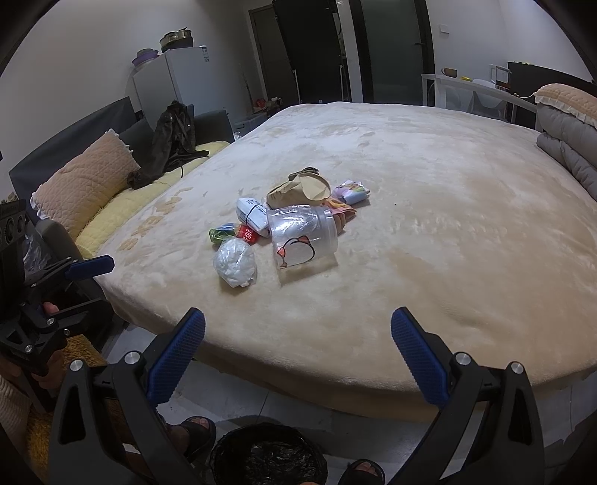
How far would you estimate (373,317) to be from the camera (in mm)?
210

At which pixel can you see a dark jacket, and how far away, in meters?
[172, 141], 1.141 meters

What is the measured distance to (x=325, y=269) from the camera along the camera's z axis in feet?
0.878

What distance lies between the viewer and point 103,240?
689 millimetres

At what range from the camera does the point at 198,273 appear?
29.3 centimetres

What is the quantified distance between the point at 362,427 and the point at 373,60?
2433 mm

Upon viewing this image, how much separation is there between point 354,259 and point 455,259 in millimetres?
138

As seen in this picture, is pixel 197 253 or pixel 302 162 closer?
pixel 197 253

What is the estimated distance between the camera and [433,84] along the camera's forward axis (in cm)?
130.4

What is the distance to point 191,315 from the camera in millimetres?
99

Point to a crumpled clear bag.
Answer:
(236, 267)

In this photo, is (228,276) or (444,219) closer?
(228,276)

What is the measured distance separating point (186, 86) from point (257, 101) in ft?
6.283

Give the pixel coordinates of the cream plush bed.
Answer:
[447,186]

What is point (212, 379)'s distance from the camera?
62.8 cm

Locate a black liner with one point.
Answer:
[269, 457]

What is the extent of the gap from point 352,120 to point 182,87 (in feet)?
4.396

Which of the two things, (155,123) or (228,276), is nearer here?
(228,276)

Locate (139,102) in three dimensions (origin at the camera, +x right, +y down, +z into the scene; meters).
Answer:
(-1.332, -1.241, 1.312)

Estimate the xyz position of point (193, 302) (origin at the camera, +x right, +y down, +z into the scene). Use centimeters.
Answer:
(-12.5, 6.6, 25.7)

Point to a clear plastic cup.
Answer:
(304, 238)

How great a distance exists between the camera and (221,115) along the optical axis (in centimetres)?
126.3

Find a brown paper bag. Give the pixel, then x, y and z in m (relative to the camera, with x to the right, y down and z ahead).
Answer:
(298, 190), at (0.004, -0.068, 0.267)
